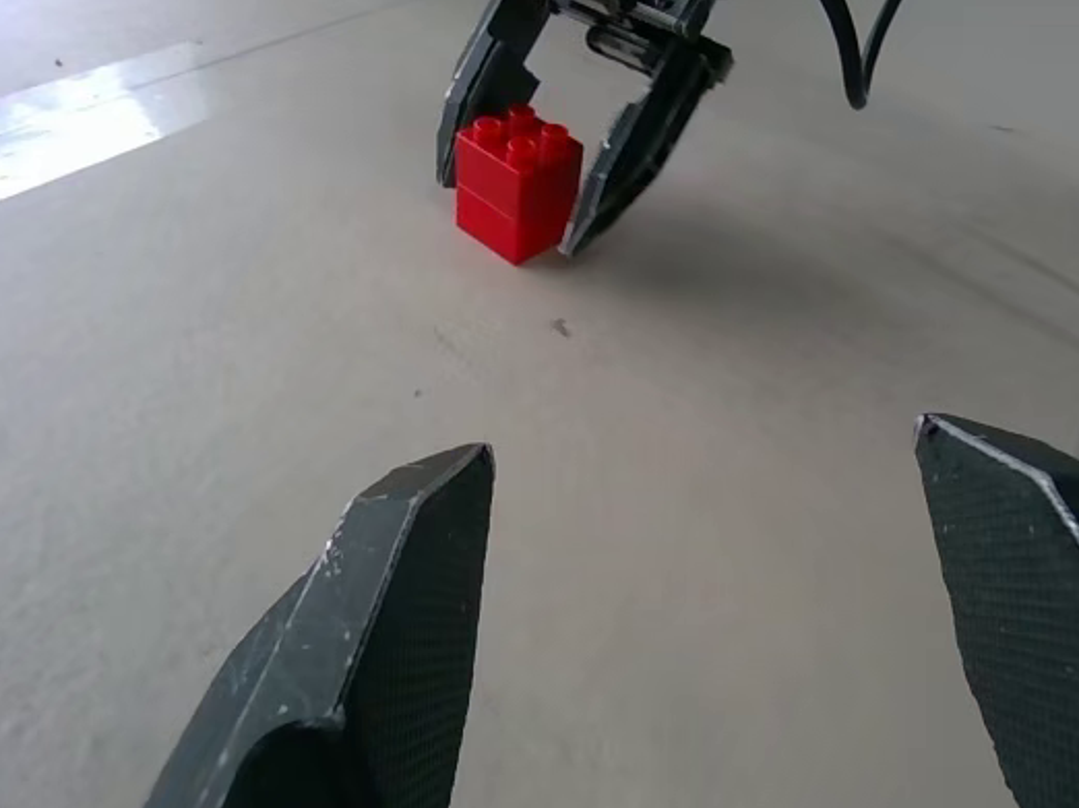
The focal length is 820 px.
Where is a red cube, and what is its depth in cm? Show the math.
Position in the image: (519, 164)
Edges: (518, 106), (518, 263)
Apparent size = 263 - 106 = 157 px
Real size ≈ 5.1 cm
Depth = focal length · real size / apparent size = 820 · 5.1 / 157 = 26.6 cm
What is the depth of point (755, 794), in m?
0.168
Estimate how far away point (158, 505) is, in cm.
19.7
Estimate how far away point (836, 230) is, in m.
0.321
